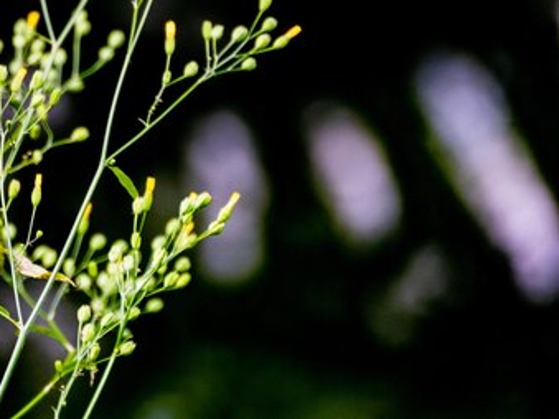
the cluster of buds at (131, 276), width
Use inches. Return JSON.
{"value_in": 1.7}

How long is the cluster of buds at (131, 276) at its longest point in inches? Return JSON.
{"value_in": 4.0}

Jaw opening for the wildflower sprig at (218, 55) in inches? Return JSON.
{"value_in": 1.5}

